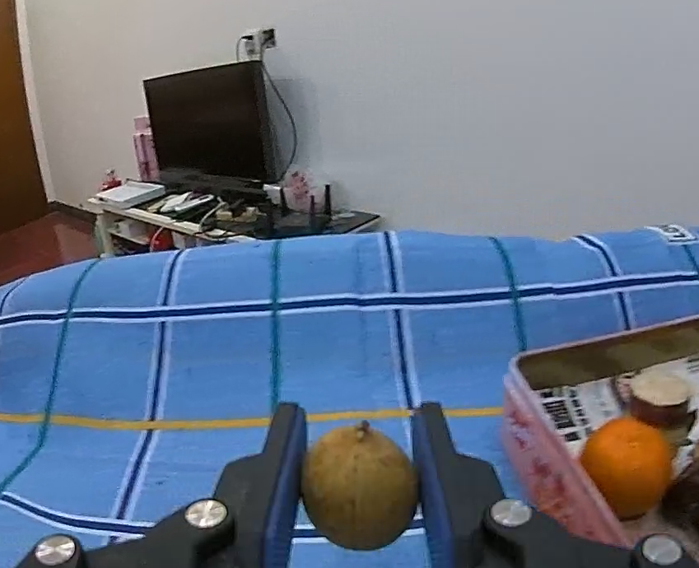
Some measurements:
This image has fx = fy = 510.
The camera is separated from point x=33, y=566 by 2.3 inches.
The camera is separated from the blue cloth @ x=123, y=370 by 12.1 inches.
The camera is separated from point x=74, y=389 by 11.8 inches.
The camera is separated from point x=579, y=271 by 12.7 inches.
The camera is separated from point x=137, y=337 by 12.7 inches.
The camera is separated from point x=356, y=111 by 60.9 inches.
